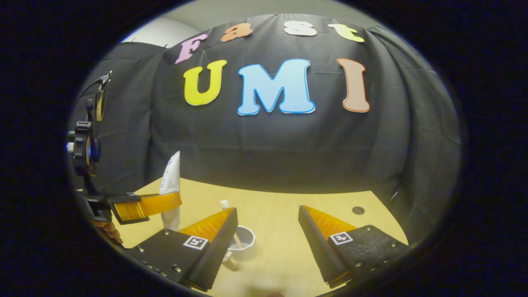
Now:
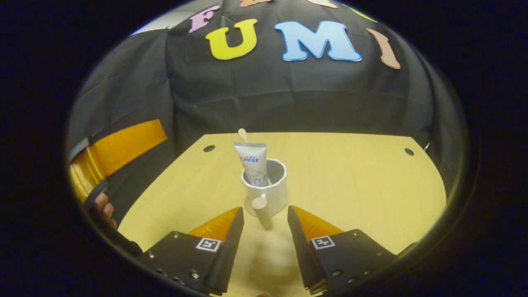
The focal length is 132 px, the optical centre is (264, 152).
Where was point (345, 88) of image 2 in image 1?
[293, 146]
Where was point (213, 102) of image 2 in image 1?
[179, 145]
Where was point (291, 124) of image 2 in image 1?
[238, 178]
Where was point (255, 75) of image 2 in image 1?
[213, 128]
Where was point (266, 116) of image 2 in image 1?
[217, 168]
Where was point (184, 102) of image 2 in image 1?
[158, 138]
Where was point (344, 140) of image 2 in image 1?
[277, 202]
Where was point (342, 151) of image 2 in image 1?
[266, 214]
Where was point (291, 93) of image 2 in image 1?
[239, 150]
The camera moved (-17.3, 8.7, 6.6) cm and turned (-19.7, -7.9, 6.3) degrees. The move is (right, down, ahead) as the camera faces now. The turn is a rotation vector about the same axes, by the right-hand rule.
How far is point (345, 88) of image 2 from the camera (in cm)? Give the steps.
Match in image 1: (293, 146)
Lens distortion: too large to triangulate
Estimated depth ~ 44.1 cm
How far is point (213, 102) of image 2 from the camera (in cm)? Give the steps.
Match in image 1: (179, 145)
Lens distortion: too large to triangulate
Estimated depth ~ 70.7 cm
